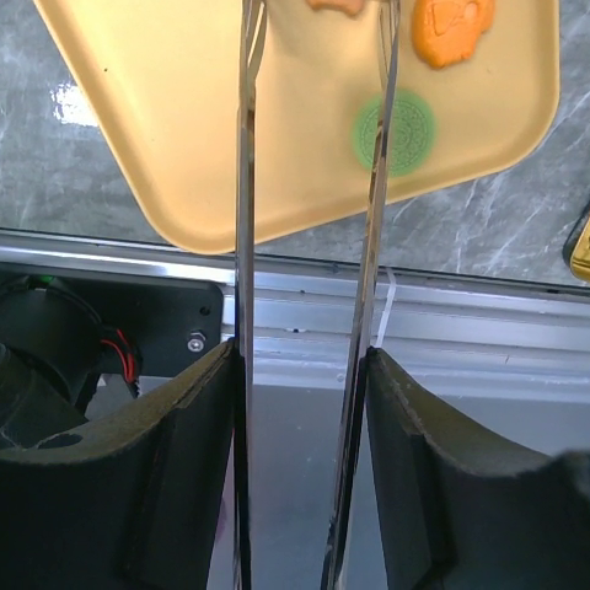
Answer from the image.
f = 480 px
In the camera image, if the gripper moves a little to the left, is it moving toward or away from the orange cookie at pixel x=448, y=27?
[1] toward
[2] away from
2
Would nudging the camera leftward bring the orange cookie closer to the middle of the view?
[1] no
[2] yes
1
